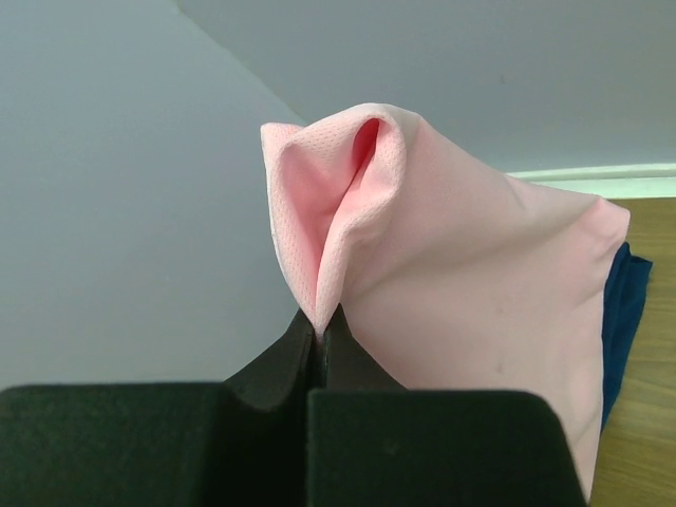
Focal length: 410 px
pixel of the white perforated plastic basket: not in the image
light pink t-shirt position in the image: x=465, y=285
